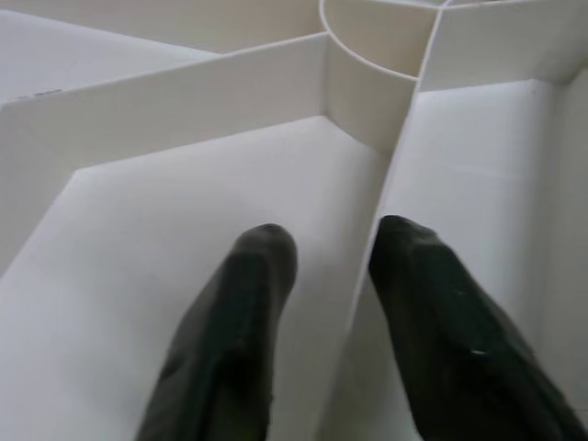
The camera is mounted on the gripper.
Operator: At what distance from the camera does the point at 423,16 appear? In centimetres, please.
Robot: 13.2 cm
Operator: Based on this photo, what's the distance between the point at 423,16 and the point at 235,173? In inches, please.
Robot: 3.6 in
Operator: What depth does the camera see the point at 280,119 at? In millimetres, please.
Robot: 165 mm
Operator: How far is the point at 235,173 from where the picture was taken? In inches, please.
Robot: 6.2 in
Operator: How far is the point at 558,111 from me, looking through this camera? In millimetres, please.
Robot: 149 mm
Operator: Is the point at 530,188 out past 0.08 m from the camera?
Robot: yes
